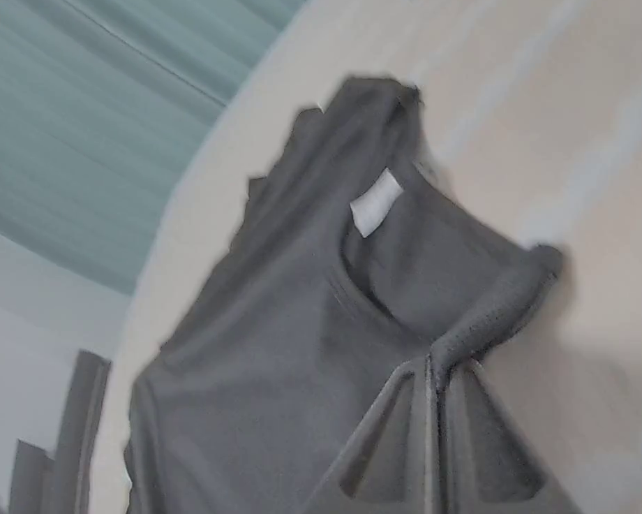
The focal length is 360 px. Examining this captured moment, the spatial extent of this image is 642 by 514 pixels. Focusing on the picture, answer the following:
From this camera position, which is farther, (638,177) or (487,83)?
(487,83)

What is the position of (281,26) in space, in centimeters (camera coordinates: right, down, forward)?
(-21.2, -93.6, 134.5)

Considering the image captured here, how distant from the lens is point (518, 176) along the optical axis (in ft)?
0.41

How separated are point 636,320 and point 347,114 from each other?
0.661 feet

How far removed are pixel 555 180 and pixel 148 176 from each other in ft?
6.82

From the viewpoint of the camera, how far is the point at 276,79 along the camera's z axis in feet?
2.19

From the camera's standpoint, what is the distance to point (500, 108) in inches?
5.67

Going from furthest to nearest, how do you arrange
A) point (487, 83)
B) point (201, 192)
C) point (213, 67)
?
point (213, 67) → point (201, 192) → point (487, 83)

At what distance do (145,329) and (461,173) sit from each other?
0.77 metres

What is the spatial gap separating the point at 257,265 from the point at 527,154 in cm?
20.4

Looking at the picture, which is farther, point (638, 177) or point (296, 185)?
point (296, 185)

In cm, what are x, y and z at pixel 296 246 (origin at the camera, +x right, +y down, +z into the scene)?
(-1.6, -0.6, 24.1)

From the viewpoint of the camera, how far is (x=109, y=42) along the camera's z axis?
4.466 feet

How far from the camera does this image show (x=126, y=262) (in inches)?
93.24

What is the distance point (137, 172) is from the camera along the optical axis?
187.2 cm

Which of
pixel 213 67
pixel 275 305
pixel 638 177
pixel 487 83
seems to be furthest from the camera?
pixel 213 67

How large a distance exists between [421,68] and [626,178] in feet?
0.56

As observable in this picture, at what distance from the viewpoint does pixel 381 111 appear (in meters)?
0.21

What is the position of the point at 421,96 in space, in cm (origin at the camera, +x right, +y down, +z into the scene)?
(6.0, -10.0, 20.5)

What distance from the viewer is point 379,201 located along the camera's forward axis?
0.17m

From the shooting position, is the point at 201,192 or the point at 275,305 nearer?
the point at 275,305

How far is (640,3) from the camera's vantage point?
0.09 meters

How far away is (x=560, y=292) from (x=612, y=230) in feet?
0.09
